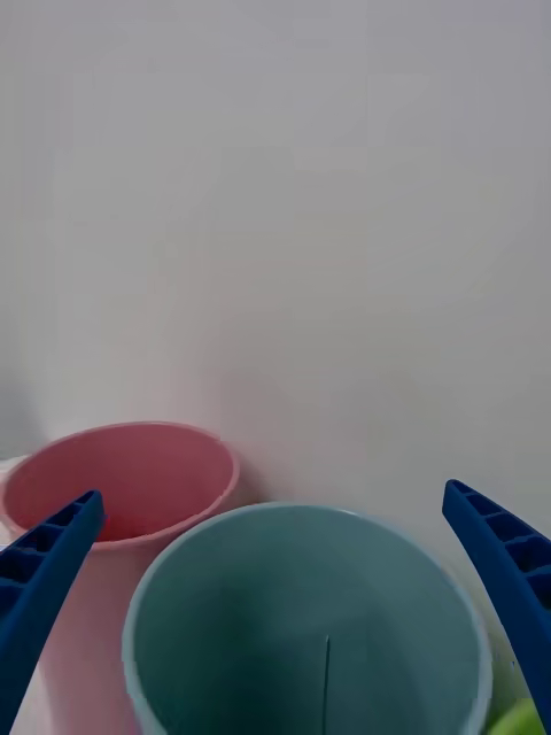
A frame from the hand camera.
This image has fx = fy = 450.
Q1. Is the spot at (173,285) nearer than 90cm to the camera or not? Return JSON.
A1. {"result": true}

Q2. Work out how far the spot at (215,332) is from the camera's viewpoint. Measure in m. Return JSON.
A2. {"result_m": 0.370}

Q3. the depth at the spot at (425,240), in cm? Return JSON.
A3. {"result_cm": 23.1}

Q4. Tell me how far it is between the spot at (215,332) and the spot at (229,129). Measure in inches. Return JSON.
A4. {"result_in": 5.9}

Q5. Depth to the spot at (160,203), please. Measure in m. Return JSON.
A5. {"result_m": 0.387}

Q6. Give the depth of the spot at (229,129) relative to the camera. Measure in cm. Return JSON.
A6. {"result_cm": 31.3}

